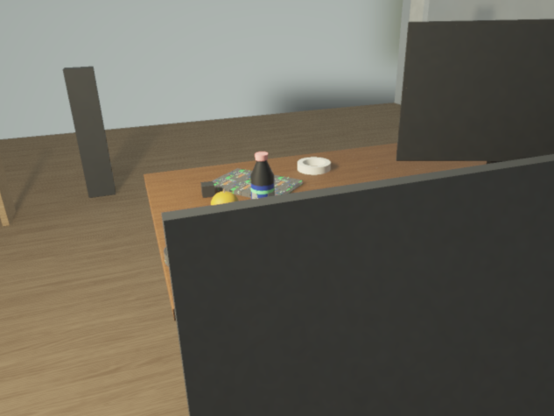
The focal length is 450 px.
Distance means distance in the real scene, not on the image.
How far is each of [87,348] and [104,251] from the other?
81.0 cm

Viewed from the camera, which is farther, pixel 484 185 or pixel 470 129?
pixel 470 129

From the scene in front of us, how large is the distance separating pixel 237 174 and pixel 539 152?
32.84 inches

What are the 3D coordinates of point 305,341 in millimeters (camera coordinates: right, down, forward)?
(33, 159, 535)

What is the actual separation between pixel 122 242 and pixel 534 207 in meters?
2.378

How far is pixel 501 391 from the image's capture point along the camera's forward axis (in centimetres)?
71.1

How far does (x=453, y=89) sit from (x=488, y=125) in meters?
0.126

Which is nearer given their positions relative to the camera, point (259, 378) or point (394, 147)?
point (259, 378)

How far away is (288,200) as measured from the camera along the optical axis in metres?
0.459

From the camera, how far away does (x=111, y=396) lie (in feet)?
5.113

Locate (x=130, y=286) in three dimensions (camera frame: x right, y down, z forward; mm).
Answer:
(-708, 381, 2178)

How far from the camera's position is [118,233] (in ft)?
8.885

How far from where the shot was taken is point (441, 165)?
150.9 cm

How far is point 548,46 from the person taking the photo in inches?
39.40

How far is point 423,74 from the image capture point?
3.425 ft

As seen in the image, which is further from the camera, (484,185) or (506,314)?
(506,314)

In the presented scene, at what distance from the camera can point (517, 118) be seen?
106.8cm
